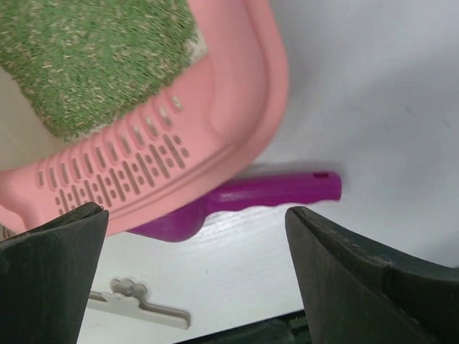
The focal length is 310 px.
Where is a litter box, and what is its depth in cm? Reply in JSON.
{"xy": [141, 168], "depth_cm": 21.5}
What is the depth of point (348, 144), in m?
0.257
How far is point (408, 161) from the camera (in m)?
0.248
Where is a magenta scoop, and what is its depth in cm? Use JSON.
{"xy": [298, 188], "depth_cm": 25.8}
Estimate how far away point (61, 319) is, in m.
0.102
